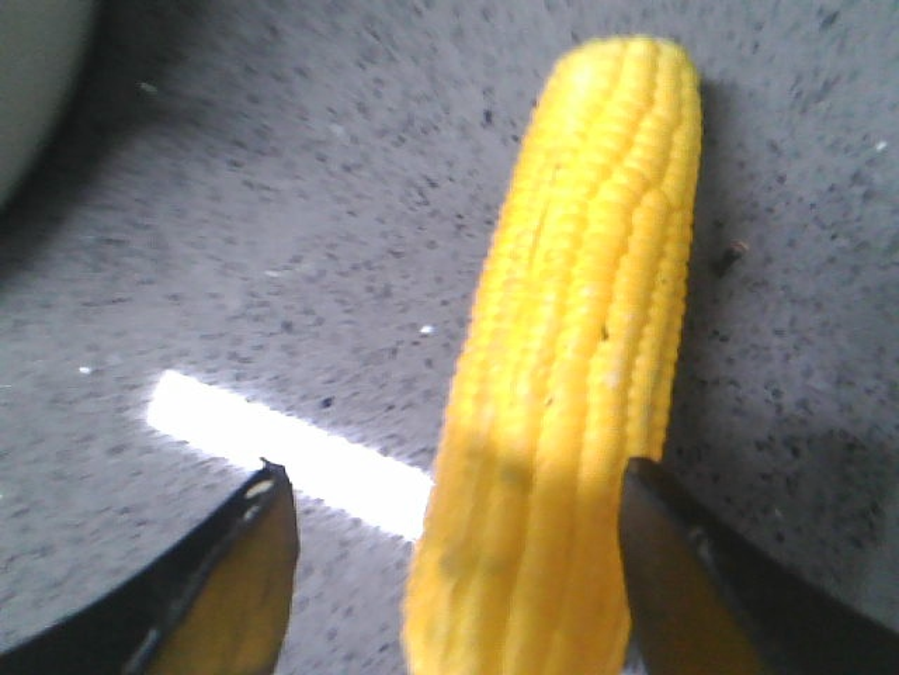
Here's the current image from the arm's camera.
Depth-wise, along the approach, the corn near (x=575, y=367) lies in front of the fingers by 4 centimeters.
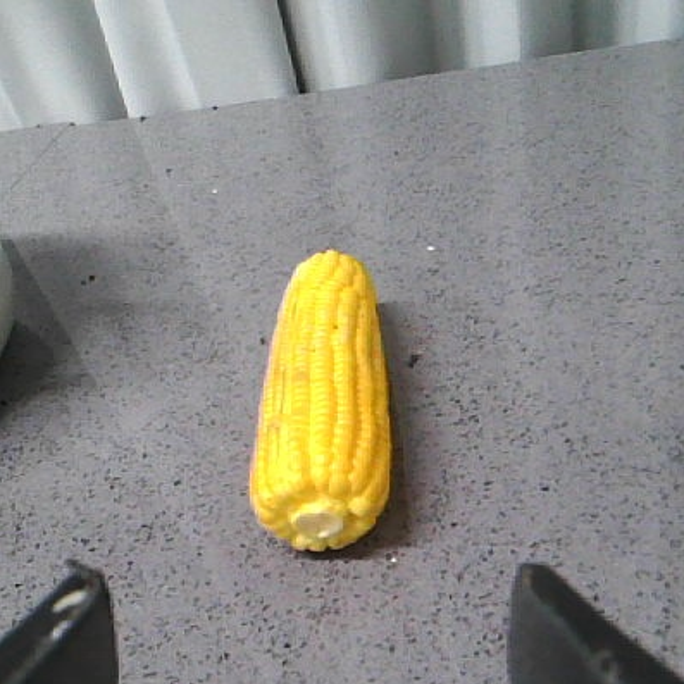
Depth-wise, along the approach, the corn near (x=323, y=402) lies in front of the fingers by 18 centimeters.
